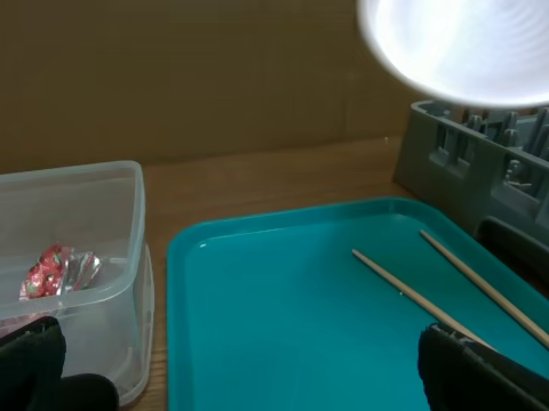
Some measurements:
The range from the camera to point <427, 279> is 13.9 in.
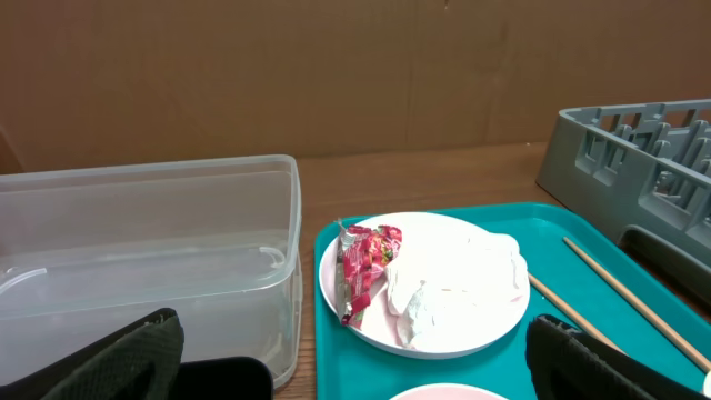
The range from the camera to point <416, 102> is 23.2 in.
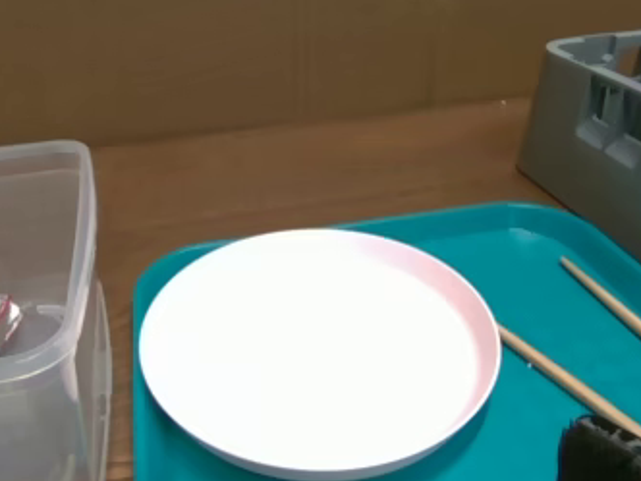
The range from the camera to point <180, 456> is 11.3 in.
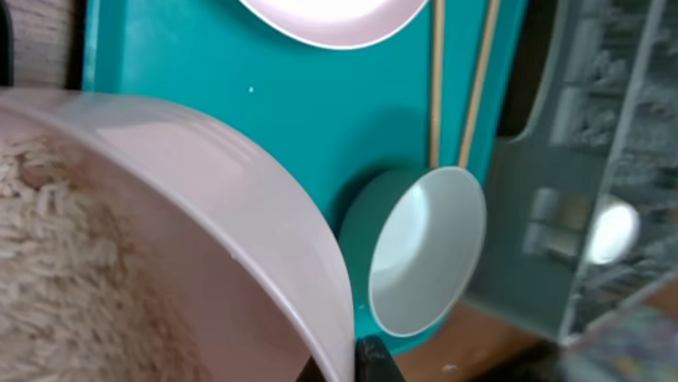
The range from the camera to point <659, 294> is 33.7 in.
